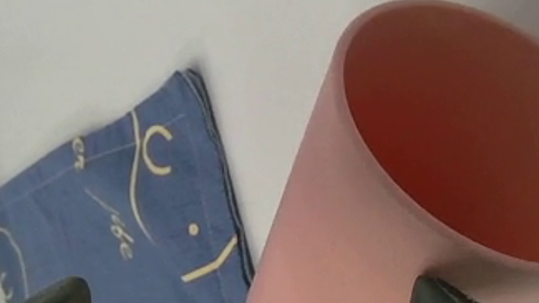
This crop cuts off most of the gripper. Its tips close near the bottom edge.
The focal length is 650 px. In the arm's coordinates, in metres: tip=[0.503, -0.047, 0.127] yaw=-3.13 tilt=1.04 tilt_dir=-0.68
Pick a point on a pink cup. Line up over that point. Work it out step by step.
Pink cup: pixel (461, 158)
Going straight down, the gripper lands at: (324, 265)
Error right in the picture ≈ -0.002 m
Error up in the picture ≈ 0.020 m
Picture right, in the arm's axes = (cos(yaw), sin(yaw)) = (cos(-3.13), sin(-3.13)) = (-1.000, -0.012)
Picture up, in the arm's axes = (-sin(yaw), cos(yaw)) = (0.012, -1.000)
Move = error right * picture right + error up * picture up = -0.002 * (-1.000, -0.012) + 0.020 * (0.012, -1.000) = (0.002, -0.020) m
Goal = tip + move = (0.503, -0.047) + (0.002, -0.020) = (0.505, -0.067) m
Distance to move = sqrt(0.002^2 + (-0.020)^2) = 0.02010 m
Lined up before moving (within 0.02 m)? 0.02010 >= 0.02, so no
